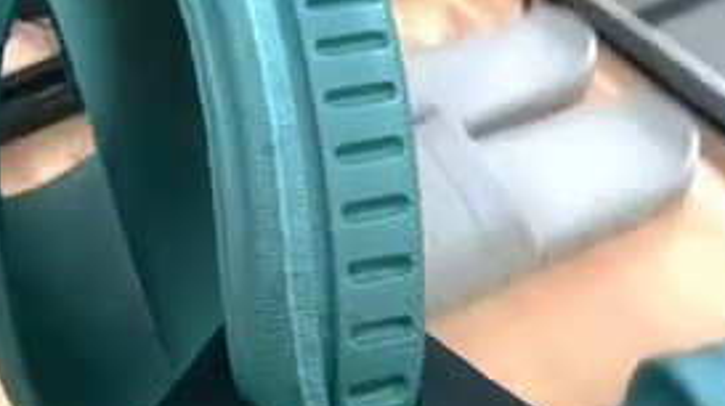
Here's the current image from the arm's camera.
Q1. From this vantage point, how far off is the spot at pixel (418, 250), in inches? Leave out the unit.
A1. 3.1

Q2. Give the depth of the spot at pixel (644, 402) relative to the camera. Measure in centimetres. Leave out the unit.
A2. 41.3

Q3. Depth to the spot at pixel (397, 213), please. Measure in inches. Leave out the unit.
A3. 3.1

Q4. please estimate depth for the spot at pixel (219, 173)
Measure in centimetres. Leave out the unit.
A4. 7.8

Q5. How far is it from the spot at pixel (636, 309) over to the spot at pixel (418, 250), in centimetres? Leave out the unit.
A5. 44.6

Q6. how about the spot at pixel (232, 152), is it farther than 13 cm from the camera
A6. No

